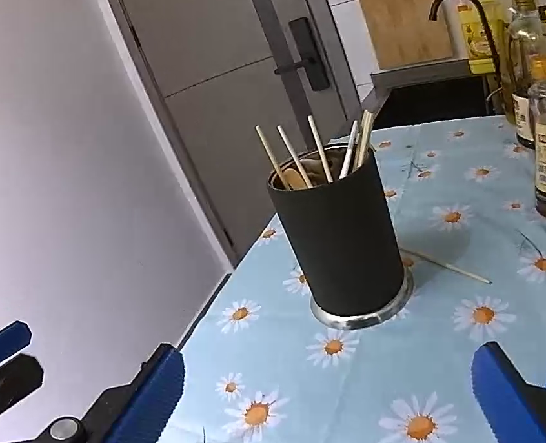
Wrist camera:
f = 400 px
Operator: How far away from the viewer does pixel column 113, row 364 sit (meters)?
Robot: approx. 1.54 m
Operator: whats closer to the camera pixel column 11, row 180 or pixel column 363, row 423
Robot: pixel column 363, row 423
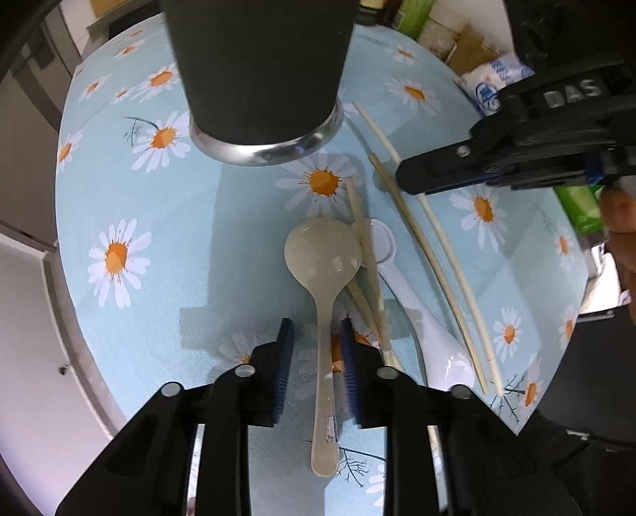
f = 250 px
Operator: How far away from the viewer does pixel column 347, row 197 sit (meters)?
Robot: approx. 0.15 m
